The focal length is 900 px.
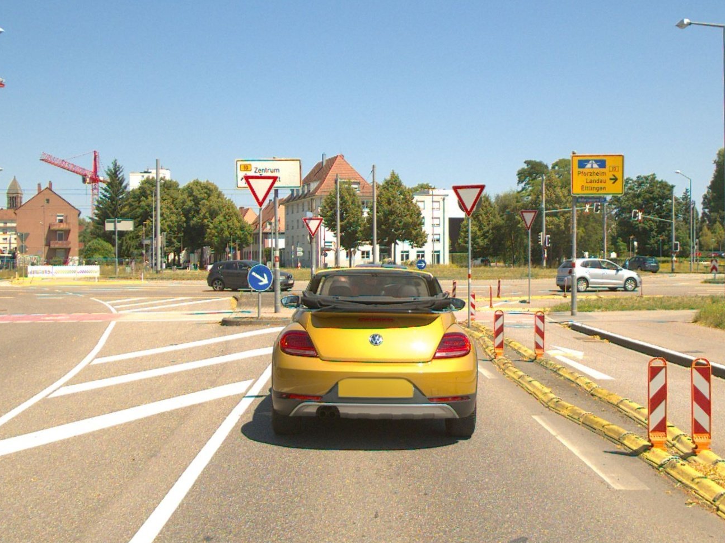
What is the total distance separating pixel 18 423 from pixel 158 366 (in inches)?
184

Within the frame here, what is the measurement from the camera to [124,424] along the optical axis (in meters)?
8.55

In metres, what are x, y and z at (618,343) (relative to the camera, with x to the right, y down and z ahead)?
(5.06, 1.35, 17.73)

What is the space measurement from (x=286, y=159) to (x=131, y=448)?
18.6m

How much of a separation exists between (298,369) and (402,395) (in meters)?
0.86

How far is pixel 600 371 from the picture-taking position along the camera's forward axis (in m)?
12.9

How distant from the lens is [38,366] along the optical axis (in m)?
14.0

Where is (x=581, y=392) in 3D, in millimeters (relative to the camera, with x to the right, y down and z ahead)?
(2627, 1376, 10759)

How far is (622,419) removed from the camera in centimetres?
896

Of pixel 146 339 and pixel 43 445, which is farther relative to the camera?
pixel 146 339

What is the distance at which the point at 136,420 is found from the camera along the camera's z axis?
28.8ft

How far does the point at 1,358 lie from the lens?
51.3 feet

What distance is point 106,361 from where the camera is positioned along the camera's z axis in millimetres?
14462

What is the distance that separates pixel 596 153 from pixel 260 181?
1007 centimetres

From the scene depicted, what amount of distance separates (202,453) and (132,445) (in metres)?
0.73

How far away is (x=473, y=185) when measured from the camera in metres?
21.4

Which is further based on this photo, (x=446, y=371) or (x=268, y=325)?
(x=268, y=325)

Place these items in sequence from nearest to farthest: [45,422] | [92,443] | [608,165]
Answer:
[92,443]
[45,422]
[608,165]

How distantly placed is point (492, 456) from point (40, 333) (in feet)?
52.6

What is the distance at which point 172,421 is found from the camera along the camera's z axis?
8.58m

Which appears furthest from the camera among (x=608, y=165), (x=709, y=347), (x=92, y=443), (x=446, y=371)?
(x=608, y=165)

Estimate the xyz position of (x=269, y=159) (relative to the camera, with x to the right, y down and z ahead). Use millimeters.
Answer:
(-2617, -3004, 25451)

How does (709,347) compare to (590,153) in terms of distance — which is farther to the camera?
(590,153)
